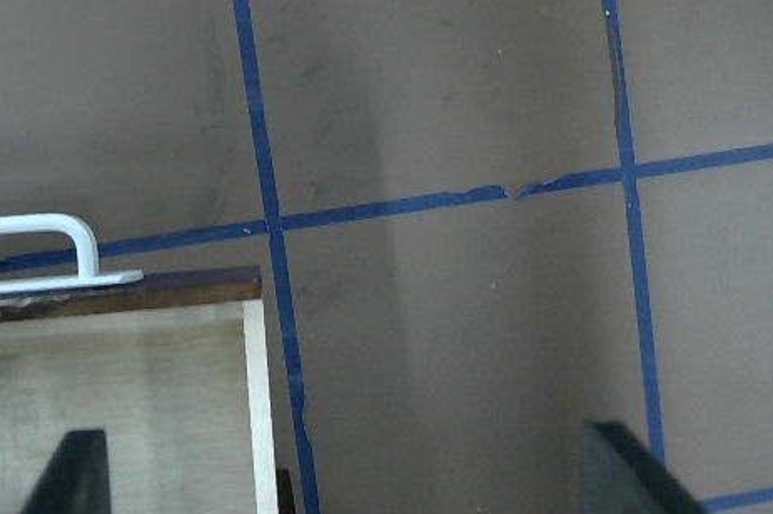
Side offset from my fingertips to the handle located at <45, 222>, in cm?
left 12.0
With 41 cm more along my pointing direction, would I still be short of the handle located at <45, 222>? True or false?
False.
